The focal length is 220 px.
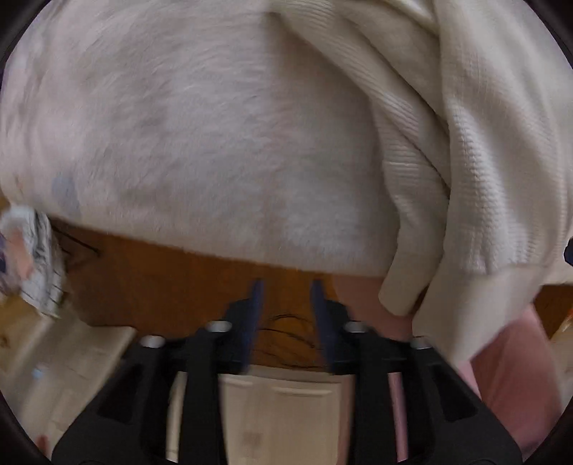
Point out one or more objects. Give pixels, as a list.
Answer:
- garment (476, 150)
- blanket (201, 136)

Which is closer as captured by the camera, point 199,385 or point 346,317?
point 199,385

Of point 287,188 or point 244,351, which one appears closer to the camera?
point 244,351

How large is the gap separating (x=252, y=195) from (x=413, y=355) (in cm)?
14.9

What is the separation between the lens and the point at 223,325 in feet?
0.260

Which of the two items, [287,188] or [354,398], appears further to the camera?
[287,188]

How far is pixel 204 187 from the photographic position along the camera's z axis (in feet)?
0.551

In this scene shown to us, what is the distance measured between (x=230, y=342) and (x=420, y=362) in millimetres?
70

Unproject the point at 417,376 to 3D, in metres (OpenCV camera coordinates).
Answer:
(0.044, 0.050, 0.052)

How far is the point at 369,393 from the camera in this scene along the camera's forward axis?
1.82 inches

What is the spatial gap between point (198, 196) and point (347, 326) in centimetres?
15.0

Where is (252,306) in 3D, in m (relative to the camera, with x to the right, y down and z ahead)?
(-0.016, 0.036, 0.095)

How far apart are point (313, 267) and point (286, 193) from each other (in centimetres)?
6.8

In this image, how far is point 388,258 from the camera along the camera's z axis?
0.178 metres

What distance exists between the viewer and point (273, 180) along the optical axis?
163 mm

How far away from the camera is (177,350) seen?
68mm

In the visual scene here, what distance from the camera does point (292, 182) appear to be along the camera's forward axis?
0.535ft

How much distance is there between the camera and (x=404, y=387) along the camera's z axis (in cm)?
5.7
